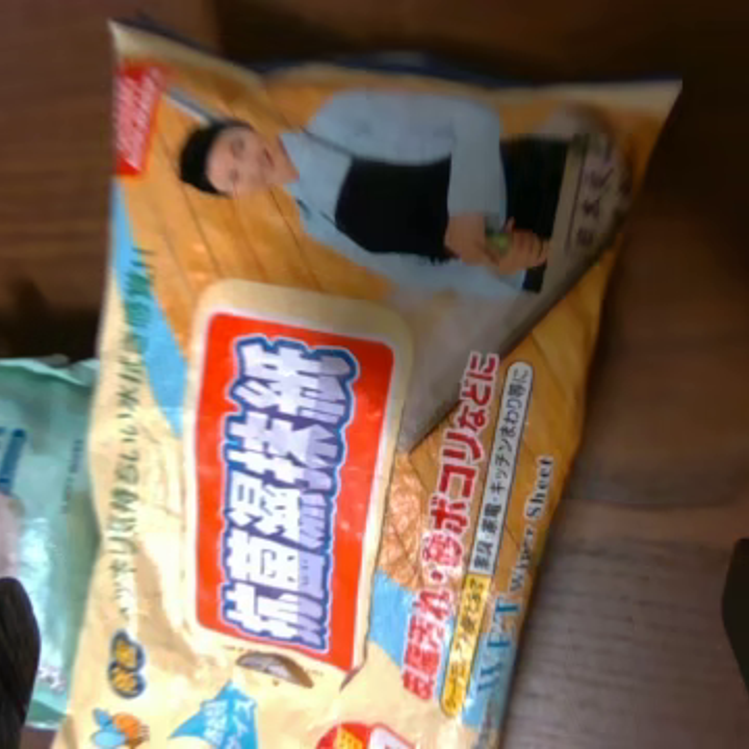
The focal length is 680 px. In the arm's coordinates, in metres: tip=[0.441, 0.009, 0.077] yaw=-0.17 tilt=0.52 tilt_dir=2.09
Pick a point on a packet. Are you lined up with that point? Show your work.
Packet: pixel (369, 215)
Going straight down, the gripper lands at: (442, 532)
Error right in the picture ~ -0.015 m
Error up in the picture ~ 0.066 m
Picture right, in the arm's axes = (cos(yaw), sin(yaw)) = (cos(-0.17), sin(-0.17)) = (0.986, -0.169)
Picture up, in the arm's axes = (-sin(yaw), cos(yaw)) = (0.169, 0.986)
Move = error right * picture right + error up * picture up = -0.015 * (0.986, -0.169) + 0.066 * (0.169, 0.986) = (-0.004, 0.068) m
Goal = tip + move = (0.441, 0.009) + (-0.004, 0.068) = (0.437, 0.077) m
Distance to move = sqrt((-0.004)**2 + 0.068**2) = 0.068 m
Lined up (within 0.02 m)? 0.068 >= 0.02, so no
